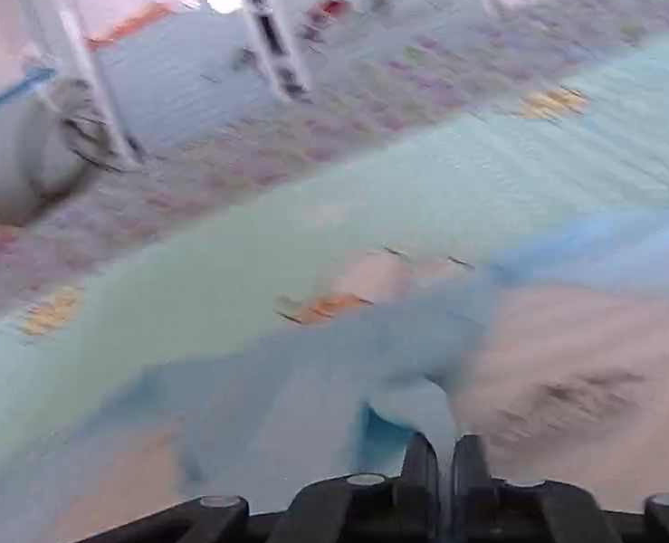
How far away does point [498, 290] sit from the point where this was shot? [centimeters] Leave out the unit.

34.7

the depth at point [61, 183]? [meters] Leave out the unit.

2.325

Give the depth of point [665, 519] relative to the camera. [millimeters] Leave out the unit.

76

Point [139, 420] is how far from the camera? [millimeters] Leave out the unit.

371

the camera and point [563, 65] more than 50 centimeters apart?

yes

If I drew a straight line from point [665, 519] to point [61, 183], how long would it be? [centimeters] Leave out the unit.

250.8

